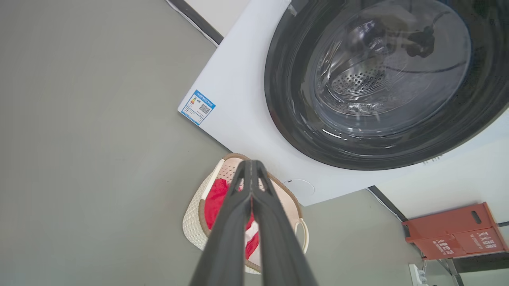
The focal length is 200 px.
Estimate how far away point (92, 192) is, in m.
0.411
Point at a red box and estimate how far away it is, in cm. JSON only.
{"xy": [453, 232], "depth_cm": 132.0}
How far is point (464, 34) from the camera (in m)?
0.323
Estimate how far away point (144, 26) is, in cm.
74.4
